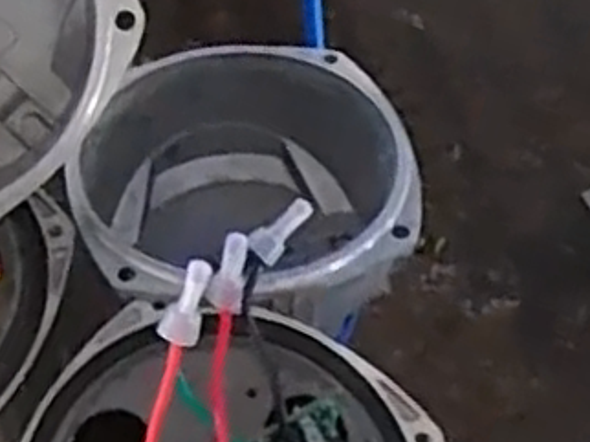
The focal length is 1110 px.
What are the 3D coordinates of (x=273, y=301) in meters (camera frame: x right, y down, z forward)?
(-0.008, 0.029, 0.404)

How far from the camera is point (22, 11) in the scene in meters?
0.404

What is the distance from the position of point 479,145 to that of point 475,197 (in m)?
0.033

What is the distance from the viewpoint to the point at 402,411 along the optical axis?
0.383 m

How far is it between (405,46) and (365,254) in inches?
12.67

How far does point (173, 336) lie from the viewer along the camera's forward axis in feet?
1.043

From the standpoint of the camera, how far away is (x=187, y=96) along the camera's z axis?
0.487 meters

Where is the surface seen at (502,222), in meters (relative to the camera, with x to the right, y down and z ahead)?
(0.122, 0.000, 0.679)

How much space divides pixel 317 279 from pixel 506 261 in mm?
285

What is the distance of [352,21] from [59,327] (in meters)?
0.359

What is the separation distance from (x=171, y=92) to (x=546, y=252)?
0.291m

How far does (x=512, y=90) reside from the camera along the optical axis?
2.316ft

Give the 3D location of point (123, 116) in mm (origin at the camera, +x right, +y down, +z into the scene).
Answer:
(-72, -44, 464)

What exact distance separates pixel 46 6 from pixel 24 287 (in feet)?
0.342

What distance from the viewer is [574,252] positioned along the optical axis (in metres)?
0.677

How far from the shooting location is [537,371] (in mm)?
635

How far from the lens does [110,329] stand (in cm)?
39.0

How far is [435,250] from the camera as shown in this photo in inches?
25.90
